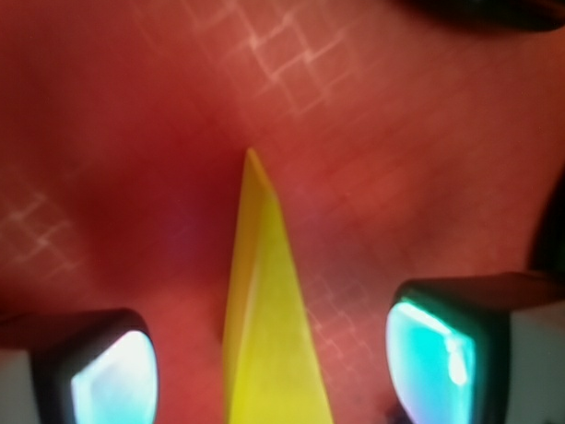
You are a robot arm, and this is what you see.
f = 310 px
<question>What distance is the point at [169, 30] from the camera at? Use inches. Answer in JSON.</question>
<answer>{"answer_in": 2.2}</answer>
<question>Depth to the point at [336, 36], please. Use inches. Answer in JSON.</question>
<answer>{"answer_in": 2.5}</answer>
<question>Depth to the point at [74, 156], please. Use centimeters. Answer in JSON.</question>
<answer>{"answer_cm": 6.1}</answer>
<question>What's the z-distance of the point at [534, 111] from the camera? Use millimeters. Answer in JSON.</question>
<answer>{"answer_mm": 79}</answer>
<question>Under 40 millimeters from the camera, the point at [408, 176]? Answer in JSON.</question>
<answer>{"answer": false}</answer>
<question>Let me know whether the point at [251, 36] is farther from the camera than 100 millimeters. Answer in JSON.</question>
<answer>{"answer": false}</answer>
